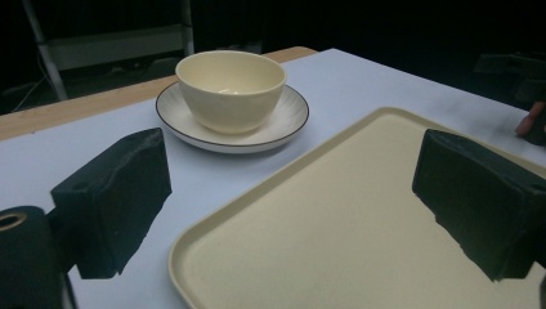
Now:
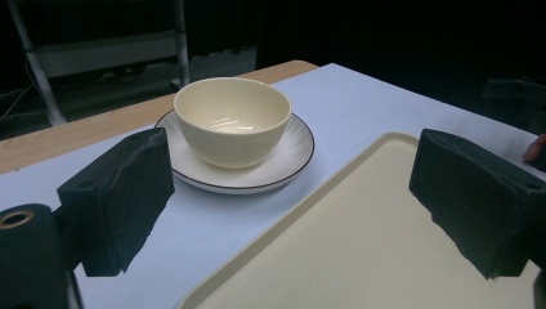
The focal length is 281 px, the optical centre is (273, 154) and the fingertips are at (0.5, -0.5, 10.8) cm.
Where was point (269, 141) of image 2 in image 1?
[264, 106]
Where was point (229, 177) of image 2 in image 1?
[228, 140]
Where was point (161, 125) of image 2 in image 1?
[164, 96]
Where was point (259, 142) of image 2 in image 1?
[254, 104]
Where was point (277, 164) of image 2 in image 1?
[273, 131]
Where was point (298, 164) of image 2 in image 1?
[292, 129]
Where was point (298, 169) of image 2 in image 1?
[292, 132]
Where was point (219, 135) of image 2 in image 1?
[217, 95]
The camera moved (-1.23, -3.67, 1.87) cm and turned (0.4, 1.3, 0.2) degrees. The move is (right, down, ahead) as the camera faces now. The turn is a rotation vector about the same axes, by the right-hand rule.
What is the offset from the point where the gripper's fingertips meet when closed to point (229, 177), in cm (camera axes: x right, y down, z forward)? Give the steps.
In image 1: (228, 140)
Lens distortion: small
Corrected for the turn = (228, 140) rotated by (-0.4, -1.3, -0.2) degrees = (221, 142)
Parallax in y = 142 − 177 = -35 px
Pixels from centre = 142 − 154 = -12 px
Depth = (focal length × move down − pixels from centre × move ahead) / parallax = (281 × (-3.67) − (-12) × 1.87) / (-35) = (-1031.27 − (-22.44)) / (-35) = -1008.83 / (-35) = 28.8 cm
Right of the camera = (x − centre x) × depth / focal length = (229 − 273) × 28.8 / 281 = -4.5 cm
Down from the camera = (y − centre y) × depth / focal length = (177 − 154) × 28.8 / 281 = 2.4 cm
Offset = (right, down, depth) − fingertips = (-4.5, 2.4, 28.8) − (0.5, -0.5, 10.8) = (-5.0, 2.9, 18.0) cm
Between the fingers? no
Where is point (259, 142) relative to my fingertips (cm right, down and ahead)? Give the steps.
In image 1: (254, 104)
Lens distortion: small
Corrected for the turn = (254, 104) rotated by (-0.4, -1.3, -0.2) degrees = (247, 106)
Parallax in y = 106 − 142 = -36 px
Pixels from centre = 106 − 154 = -48 px
Depth = (focal length × move down − pixels from centre × move ahead) / parallax = (281 × (-3.67) − (-48) × 1.87) / (-36) = (-1031.27 − (-89.76)) / (-36) = -941.51 / (-36) = 26.2 cm
Right of the camera = (x − centre x) × depth / focal length = (259 − 273) × 26.2 / 281 = -1.3 cm
Down from the camera = (y − centre y) × depth / focal length = (142 − 154) × 26.2 / 281 = -1.1 cm
Offset = (right, down, depth) − fingertips = (-1.3, -1.1, 26.2) − (0.5, -0.5, 10.8) = (-1.8, -0.6, 15.4) cm
Between the fingers? no
